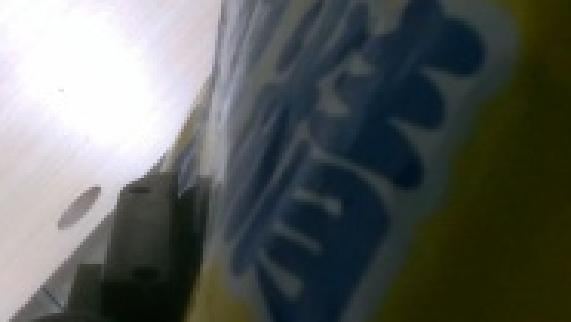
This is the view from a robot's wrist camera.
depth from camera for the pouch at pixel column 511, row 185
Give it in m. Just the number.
0.052
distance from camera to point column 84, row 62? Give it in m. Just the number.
0.315
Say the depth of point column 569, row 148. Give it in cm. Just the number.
5.2
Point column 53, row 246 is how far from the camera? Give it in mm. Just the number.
439
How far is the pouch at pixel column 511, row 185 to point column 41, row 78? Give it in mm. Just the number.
279
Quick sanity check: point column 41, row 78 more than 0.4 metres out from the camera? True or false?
false
